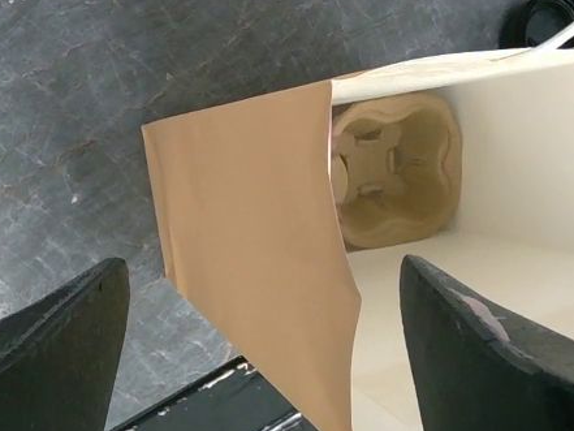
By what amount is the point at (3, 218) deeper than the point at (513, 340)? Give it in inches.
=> The point at (3, 218) sits 10.5 inches further back.
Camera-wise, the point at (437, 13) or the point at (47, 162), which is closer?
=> The point at (47, 162) sits closer.
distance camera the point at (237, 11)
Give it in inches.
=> That's 16.0 inches.
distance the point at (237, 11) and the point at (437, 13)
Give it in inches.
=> Somewhere around 7.1 inches.
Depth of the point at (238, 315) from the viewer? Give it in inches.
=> 9.5 inches.
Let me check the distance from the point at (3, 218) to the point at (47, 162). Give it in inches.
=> 1.8 inches
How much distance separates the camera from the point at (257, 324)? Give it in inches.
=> The depth is 8.8 inches.
